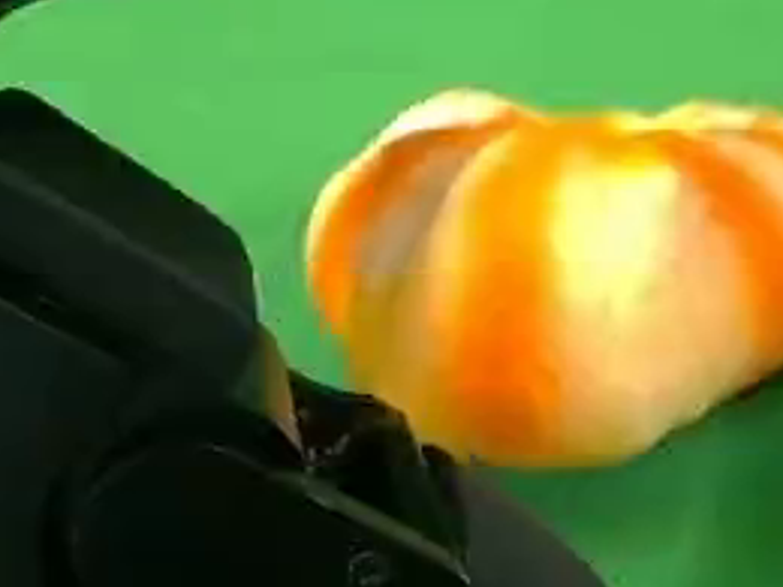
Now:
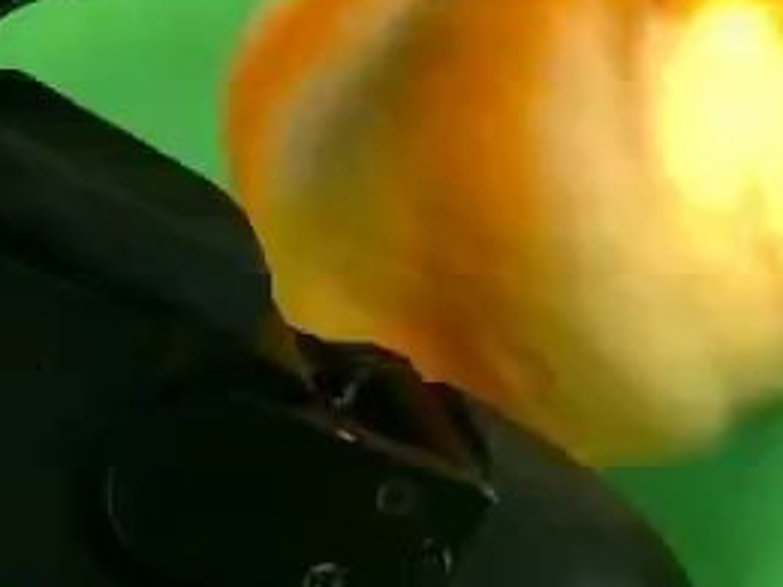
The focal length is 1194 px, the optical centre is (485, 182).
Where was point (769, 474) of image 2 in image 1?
[690, 481]
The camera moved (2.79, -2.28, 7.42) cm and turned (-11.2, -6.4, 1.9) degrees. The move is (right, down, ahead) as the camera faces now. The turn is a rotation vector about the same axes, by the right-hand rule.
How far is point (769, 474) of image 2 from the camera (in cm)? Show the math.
Same point in image 1: (690, 481)
Lens distortion: small
With the camera's turn undone = (690, 481) rotated by (11.2, 6.4, -1.9) degrees = (829, 237)
Parallax in y = 237 - 474 = -237 px
Pixels from centre = 237 - 182 = 55 px
Depth = (focal length × move down - pixels from centre × move ahead) / parallax = (1194 × (-2.28) - 55 × 7.42) / (-237) = (-2722.32 - 408.1) / (-237) = -3130.42 / (-237) = 13.2 cm
